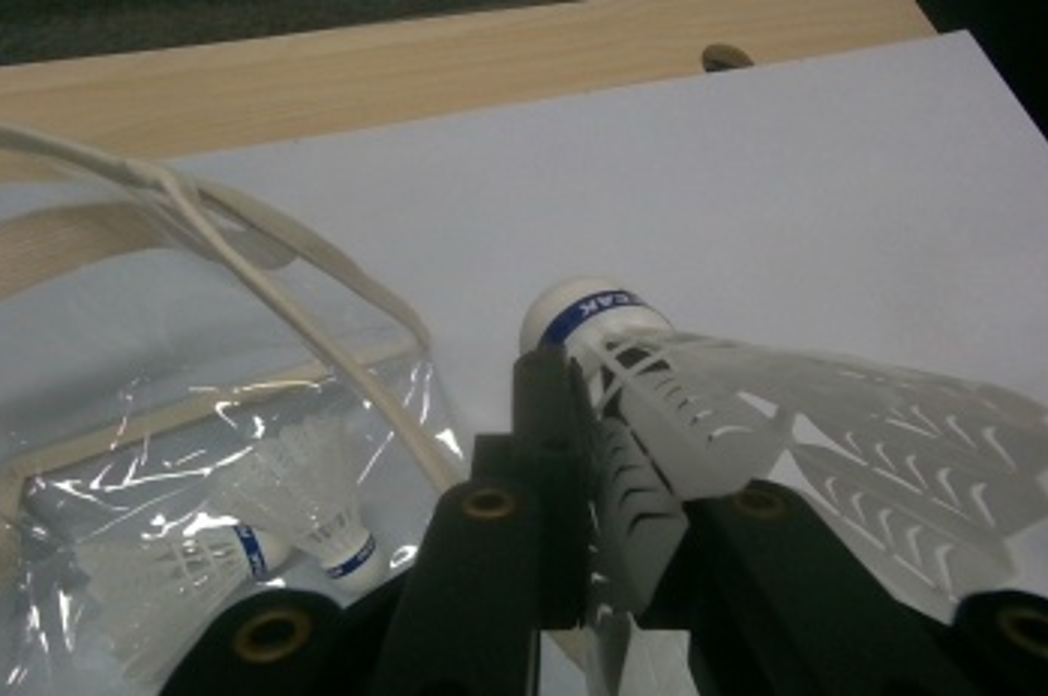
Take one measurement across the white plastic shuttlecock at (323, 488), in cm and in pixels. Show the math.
Real size ≈ 5.4 cm
Opposite edges: (291, 541), (349, 447)
Size in the image = √((349 − 291)² + (541 − 447)²) = 110 px
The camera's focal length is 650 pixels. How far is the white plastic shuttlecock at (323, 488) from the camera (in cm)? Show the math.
Distance = focal length × real size / size in the image = 650 × 5.4 / 110 = 31.9 cm
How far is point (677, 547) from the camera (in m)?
0.074
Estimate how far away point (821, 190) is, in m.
0.477
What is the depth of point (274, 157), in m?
0.388
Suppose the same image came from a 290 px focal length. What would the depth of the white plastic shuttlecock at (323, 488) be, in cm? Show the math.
Distance = focal length × real size / size in the image = 290 × 5.4 / 110 = 14.2 cm
